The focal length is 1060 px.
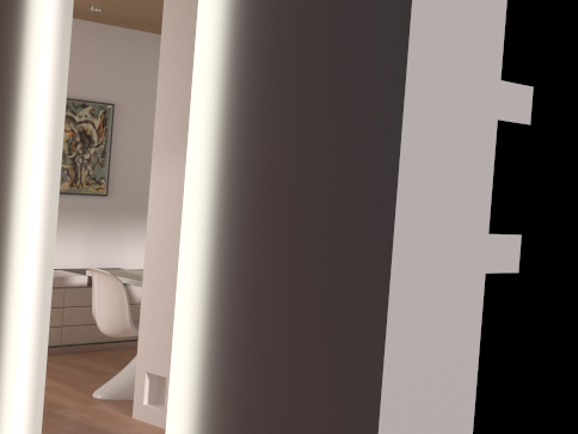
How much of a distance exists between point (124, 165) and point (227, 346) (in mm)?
7063

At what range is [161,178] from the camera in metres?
6.44

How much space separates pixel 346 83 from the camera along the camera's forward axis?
7.57 feet

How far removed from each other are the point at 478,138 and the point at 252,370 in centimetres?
75

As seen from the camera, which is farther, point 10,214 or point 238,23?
point 10,214

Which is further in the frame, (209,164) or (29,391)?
(29,391)

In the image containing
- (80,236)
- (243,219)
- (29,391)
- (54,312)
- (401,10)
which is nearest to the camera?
(401,10)

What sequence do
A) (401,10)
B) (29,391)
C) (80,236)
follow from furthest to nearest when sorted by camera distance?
(80,236)
(29,391)
(401,10)

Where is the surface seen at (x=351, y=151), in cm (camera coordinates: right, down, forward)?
(14, -14, 229)

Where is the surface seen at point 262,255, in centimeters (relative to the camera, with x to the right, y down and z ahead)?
(-6, 9, 249)

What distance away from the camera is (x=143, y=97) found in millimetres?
9543

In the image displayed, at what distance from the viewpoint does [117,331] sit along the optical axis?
6.99 metres

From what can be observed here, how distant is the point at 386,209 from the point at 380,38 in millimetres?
365

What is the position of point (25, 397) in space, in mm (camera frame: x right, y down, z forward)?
(-786, 540, 3270)

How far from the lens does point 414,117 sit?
2216 mm

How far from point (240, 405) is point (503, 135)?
0.89 metres

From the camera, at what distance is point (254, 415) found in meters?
2.49

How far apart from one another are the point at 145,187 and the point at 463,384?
24.4 feet

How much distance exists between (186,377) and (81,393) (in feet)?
15.4

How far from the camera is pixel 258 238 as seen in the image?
2.50 m

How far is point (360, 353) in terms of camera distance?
2259 millimetres

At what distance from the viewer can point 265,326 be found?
2470 mm

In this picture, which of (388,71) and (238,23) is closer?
(388,71)
